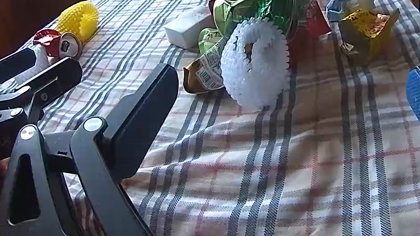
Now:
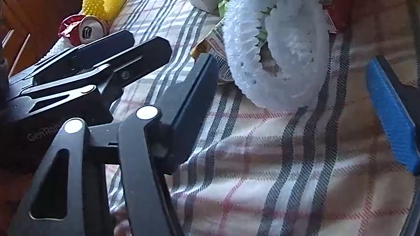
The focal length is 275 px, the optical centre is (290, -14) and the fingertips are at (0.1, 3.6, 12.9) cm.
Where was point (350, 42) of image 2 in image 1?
[296, 72]
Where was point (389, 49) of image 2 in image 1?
[323, 77]
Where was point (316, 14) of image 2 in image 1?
[283, 45]
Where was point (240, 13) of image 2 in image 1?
[242, 37]
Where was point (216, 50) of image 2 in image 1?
[205, 68]
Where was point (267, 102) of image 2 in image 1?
[246, 101]
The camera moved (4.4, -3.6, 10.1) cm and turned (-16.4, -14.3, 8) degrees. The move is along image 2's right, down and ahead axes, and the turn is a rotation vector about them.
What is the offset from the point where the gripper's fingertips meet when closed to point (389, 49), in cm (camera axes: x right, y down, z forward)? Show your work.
Same point in image 1: (323, 77)
Lens distortion: small
Corrected for the turn = (323, 77) rotated by (16.4, 14.3, -8) degrees = (400, -12)
Disparity in y = -12 - 49 = -61 px
Pixels from centre = -12 - (-14) = 2 px
Depth = (focal length · move down - pixels from centre · move ahead) / disparity = (275 · (-3.6) - 2 · 10.1) / (-61) = (-990 - 20.2) / (-61) = -1010.2 / (-61) = 16.6 cm
Right of the camera ≈ 6.4 cm
Down from the camera ≈ 4.0 cm
Offset = (right, down, depth) - fingertips = (6.4, 4.0, 16.6) - (0.1, 3.6, 12.9) = (6.3, 0.4, 3.7) cm
Between the fingers? no
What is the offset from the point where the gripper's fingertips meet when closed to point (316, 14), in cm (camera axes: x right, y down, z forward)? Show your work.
Same point in image 1: (283, 45)
Lens distortion: small
Corrected for the turn = (283, 45) rotated by (16.4, 14.3, -8) degrees = (355, -39)
Disparity in y = -39 - 14 = -53 px
Pixels from centre = -39 - (-14) = -25 px
Depth = (focal length · move down - pixels from centre · move ahead) / disparity = (275 · (-3.6) - (-25) · 10.1) / (-53) = (-990 - (-252.5)) / (-53) = -737.5 / (-53) = 13.9 cm
Right of the camera = (x - centre x) · depth / focal length = (316 - 290) · 13.9 / 275 = 1.3 cm
Down from the camera = (y - centre y) · depth / focal length = (14 - (-14)) · 13.9 / 275 = 1.4 cm
Offset = (right, down, depth) - fingertips = (1.3, 1.4, 13.9) - (0.1, 3.6, 12.9) = (1.2, -2.2, 1.0) cm
Between the fingers? no
